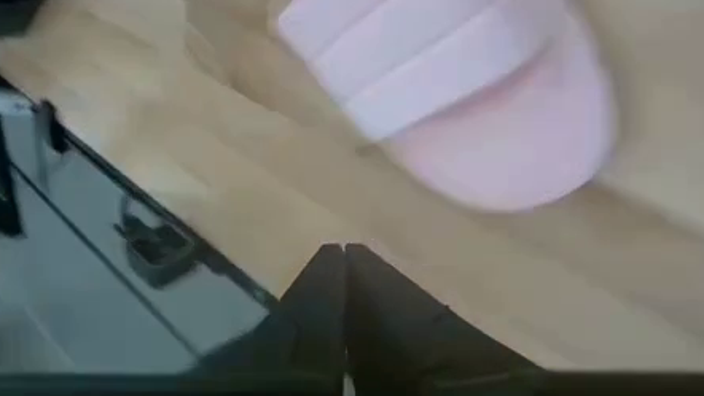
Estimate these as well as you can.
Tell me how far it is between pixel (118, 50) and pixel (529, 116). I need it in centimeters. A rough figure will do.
roughly 35 cm
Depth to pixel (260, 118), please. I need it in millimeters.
roughly 342 mm
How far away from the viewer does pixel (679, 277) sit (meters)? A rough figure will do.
roughly 0.22 m
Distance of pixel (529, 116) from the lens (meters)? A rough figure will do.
roughly 0.21 m
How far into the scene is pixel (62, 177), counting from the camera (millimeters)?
roughly 602 mm
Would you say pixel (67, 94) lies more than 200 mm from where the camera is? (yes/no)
yes
